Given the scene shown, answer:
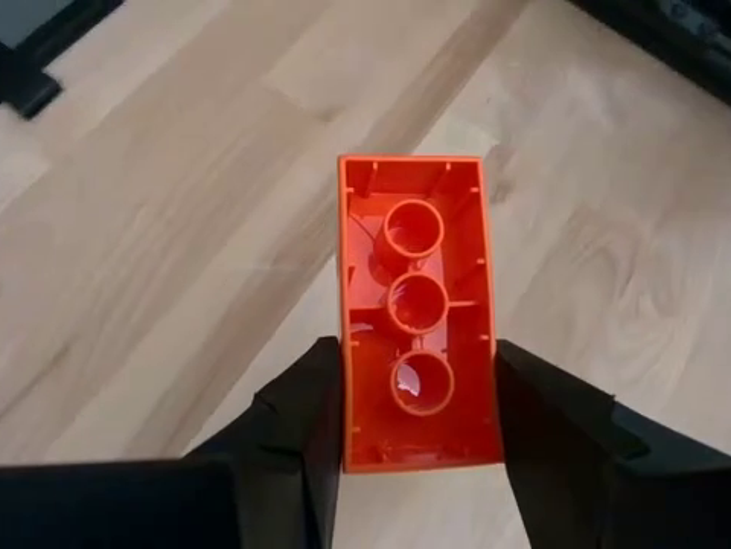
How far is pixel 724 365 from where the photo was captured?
0.267 m

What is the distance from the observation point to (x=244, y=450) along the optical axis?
0.061m

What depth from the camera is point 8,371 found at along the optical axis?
8.64 inches

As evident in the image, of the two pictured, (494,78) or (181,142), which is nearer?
(181,142)

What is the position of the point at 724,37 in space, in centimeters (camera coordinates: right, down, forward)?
(23.2, -15.3, 31.2)

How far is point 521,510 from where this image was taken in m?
0.086

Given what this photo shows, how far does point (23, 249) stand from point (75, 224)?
0.081 ft

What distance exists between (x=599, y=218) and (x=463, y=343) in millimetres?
219

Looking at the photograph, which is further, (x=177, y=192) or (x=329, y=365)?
(x=177, y=192)

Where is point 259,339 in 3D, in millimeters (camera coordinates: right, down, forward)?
(-50, 31, 238)

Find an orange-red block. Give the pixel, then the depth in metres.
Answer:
(416,330), 0.099 metres

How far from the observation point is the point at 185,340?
233 mm

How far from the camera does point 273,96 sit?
10.91 inches

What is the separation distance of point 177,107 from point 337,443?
23.8 cm

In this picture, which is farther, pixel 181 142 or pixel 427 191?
pixel 181 142

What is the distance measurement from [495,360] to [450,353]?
0.034 ft

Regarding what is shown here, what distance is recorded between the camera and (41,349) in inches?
8.81

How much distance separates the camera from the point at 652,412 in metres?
0.253
